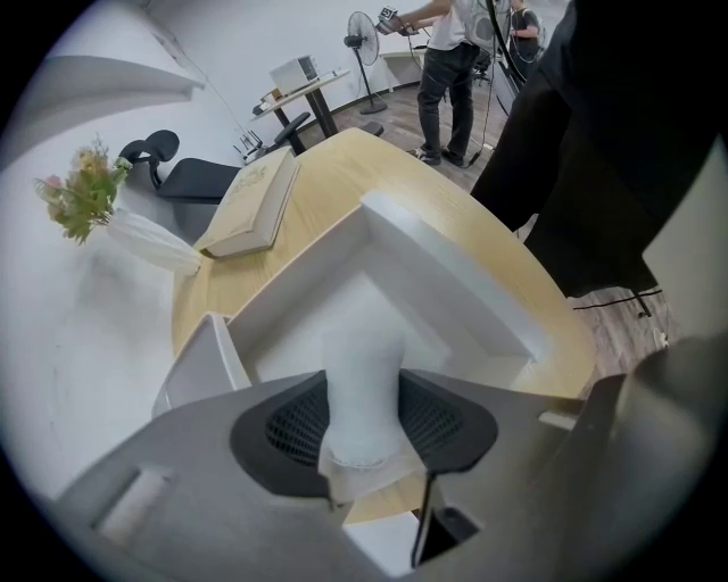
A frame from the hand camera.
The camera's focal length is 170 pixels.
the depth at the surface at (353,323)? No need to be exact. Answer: 16 cm.
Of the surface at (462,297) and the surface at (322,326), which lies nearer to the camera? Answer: The surface at (462,297).
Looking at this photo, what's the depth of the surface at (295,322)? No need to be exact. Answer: 17 cm.
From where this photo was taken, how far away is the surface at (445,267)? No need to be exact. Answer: 11 cm.
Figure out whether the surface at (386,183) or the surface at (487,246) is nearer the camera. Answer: The surface at (487,246).
